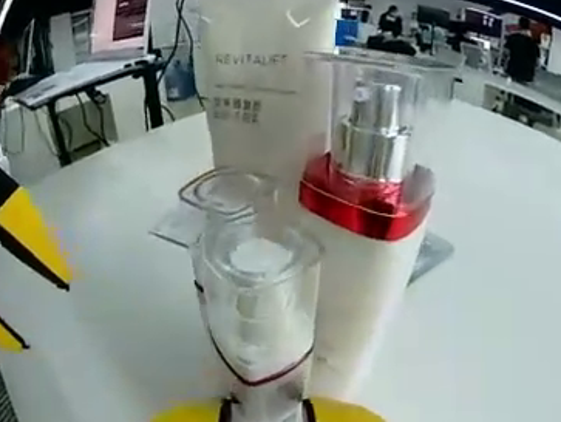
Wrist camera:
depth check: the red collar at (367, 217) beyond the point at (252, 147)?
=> No.
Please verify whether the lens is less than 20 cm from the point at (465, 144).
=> No.
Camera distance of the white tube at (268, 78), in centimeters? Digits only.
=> 10.6
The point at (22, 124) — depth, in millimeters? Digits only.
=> 1209
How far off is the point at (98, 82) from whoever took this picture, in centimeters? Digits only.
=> 50.2
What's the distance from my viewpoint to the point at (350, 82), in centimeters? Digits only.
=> 8.6
